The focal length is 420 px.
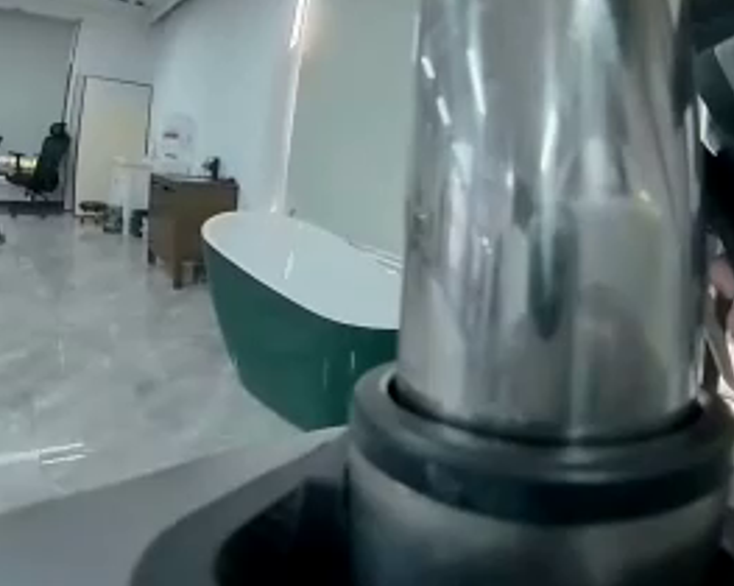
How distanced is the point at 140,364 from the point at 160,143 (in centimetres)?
285.8

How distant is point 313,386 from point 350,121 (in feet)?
5.294

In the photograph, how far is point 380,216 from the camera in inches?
90.30

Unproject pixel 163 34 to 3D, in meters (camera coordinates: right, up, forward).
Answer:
(-2.849, 3.259, 4.890)

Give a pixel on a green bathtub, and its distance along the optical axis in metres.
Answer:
(305, 316), 1.401 metres

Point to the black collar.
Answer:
(540, 484)

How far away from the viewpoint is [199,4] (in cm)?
391.1

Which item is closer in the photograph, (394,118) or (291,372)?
(291,372)

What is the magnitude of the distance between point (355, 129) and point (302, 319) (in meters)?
1.412

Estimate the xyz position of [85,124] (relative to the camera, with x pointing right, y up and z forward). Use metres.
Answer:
(-3.529, 1.903, 4.644)

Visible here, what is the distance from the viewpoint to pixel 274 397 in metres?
1.692

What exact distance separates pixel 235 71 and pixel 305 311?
282.3 cm

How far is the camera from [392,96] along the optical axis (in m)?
2.135

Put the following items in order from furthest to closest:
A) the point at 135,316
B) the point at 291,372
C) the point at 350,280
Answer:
the point at 135,316 > the point at 350,280 > the point at 291,372

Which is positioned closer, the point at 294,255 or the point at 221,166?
the point at 294,255

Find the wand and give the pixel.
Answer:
[553, 138]

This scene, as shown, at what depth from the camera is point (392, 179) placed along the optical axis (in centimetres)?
220.3

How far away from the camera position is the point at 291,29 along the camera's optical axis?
8.631 ft

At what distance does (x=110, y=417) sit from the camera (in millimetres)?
1534

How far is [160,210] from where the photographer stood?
3.178 m
